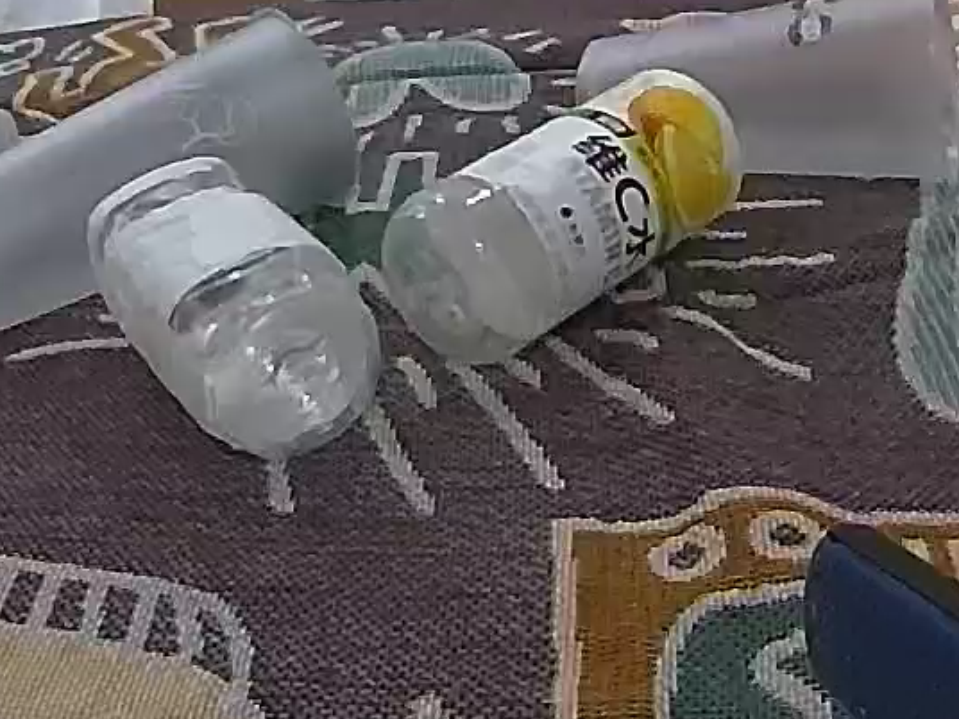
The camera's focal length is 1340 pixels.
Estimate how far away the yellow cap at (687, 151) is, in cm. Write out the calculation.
Real span ≈ 5.8 cm
Edge pixels: (646, 73), (721, 216)
Span in pixels = √((721 - 646)² + (216 - 73)²) = 161 px
Depth = focal length × real span / span in pixels = 1340 × 5.8 / 161 = 48.3 cm
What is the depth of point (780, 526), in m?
0.34
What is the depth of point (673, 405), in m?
0.40
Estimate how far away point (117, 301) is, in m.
0.43
